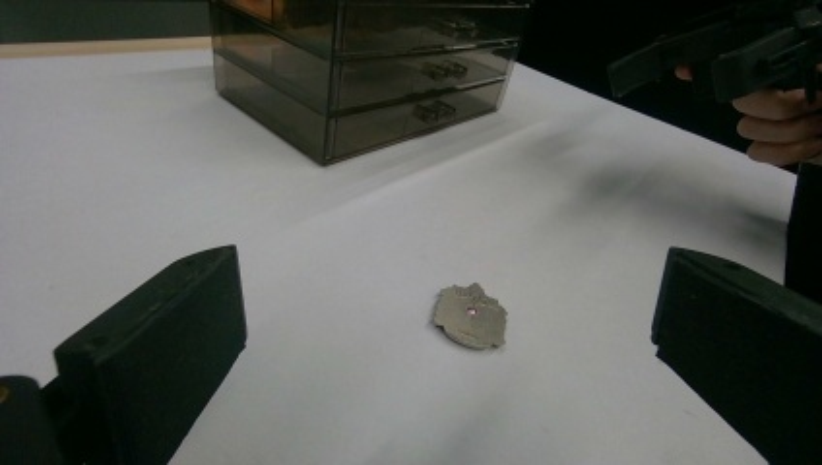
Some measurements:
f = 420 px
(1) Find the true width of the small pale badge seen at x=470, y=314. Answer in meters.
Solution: ~0.035 m
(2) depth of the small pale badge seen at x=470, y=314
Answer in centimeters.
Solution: ~20.0 cm
